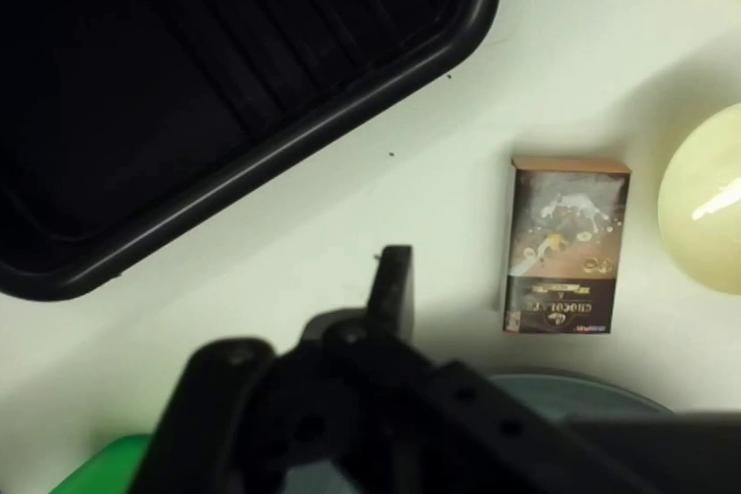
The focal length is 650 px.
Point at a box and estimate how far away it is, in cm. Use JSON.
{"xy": [569, 190], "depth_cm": 26.4}
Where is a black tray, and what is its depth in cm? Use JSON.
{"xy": [163, 17], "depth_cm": 25.8}
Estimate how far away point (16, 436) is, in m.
0.311
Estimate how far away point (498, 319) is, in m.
0.303
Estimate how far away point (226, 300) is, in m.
0.293
